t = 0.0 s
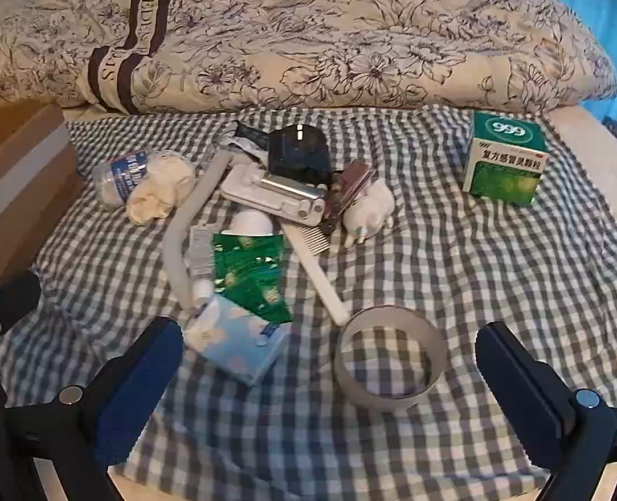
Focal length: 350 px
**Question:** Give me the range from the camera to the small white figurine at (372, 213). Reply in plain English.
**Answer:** Approximately 328 mm.

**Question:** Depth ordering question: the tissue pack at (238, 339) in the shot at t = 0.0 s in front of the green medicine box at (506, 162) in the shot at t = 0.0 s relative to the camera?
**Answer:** yes

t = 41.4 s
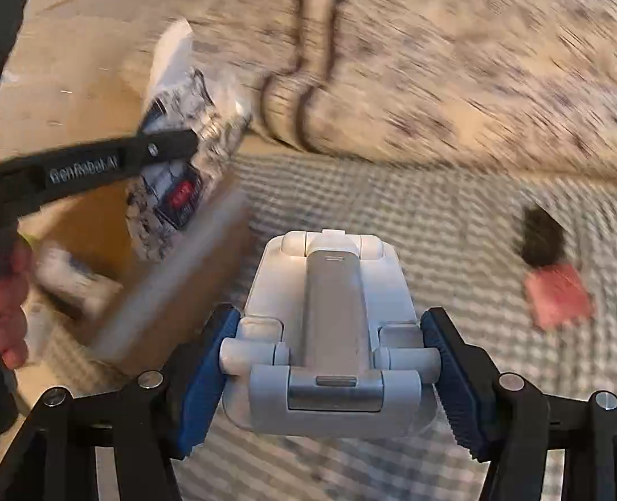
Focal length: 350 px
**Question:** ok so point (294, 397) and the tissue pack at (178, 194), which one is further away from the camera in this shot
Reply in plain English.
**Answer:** The tissue pack at (178, 194), I'd say.

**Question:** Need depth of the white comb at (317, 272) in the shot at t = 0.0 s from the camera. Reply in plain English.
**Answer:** 327 mm.

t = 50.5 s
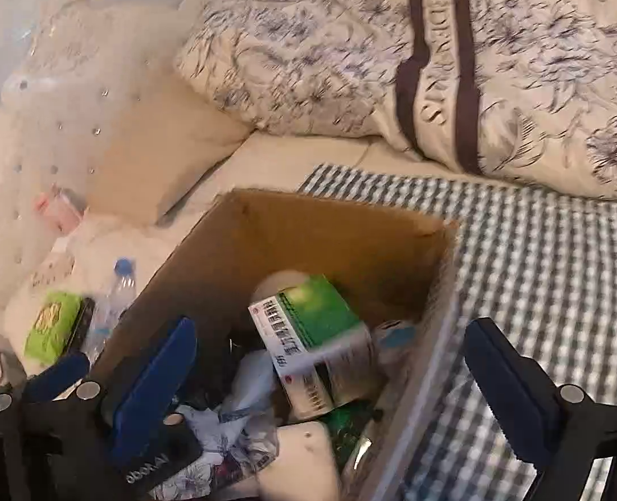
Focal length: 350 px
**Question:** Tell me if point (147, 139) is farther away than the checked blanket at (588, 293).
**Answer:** yes

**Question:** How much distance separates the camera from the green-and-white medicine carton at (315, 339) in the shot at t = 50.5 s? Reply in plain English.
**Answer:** 264 mm or so.

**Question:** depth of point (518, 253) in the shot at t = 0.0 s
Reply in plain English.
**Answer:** About 322 mm from the camera.

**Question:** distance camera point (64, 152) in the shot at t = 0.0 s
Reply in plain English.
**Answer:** Roughly 383 mm from the viewpoint.

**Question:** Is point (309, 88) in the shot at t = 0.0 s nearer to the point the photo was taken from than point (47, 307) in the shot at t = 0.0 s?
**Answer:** no

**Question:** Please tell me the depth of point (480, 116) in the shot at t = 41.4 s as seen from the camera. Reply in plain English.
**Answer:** Roughly 455 mm from the viewpoint.

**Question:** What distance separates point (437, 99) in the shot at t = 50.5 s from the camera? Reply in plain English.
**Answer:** 412 mm or so.

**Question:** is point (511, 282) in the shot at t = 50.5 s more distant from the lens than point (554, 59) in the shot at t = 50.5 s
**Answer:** no

